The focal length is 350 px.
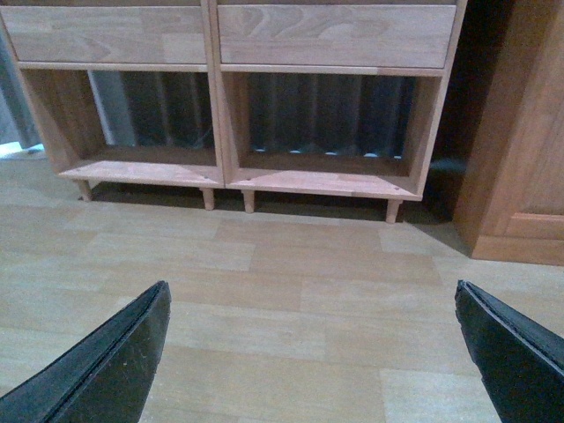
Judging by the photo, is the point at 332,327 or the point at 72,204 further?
the point at 72,204

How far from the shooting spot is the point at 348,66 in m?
0.857

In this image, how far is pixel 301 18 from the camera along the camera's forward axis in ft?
2.680

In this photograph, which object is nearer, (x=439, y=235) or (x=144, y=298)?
(x=144, y=298)

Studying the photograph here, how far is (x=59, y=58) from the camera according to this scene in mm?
945

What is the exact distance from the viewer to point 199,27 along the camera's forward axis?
0.860 metres

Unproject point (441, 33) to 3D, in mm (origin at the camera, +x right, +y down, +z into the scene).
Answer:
(363, -417, 794)

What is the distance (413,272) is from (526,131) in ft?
1.346

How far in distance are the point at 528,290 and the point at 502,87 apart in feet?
1.607

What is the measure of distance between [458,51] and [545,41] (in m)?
0.340

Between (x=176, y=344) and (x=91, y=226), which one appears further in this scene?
(x=91, y=226)

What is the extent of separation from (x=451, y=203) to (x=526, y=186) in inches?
9.83

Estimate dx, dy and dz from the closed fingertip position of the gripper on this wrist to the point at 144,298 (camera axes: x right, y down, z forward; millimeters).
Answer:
(-42, -2, -12)

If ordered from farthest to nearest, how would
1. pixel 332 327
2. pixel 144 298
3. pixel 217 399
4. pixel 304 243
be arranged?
1. pixel 304 243
2. pixel 332 327
3. pixel 217 399
4. pixel 144 298

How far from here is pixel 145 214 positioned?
1122 millimetres

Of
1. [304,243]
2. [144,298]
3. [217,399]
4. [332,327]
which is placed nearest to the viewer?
[144,298]

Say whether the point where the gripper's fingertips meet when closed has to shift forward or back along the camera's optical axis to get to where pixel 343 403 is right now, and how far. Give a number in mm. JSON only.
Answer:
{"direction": "forward", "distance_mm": 508}

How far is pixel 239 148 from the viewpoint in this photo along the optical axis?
1.163m

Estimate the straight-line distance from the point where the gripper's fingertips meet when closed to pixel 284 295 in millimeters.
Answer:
745

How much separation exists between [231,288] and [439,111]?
69.6 centimetres

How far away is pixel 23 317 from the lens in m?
0.759

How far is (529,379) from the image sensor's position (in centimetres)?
7.4

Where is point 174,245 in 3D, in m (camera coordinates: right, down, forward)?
(-0.304, 0.084, 0.987)

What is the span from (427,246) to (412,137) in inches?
13.44

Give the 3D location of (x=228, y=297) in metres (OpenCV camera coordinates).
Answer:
(-0.125, 0.191, 0.821)

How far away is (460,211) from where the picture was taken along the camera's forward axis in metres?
1.022

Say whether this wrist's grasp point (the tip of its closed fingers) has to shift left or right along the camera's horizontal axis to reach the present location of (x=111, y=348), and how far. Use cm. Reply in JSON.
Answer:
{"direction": "left", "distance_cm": 4.3}
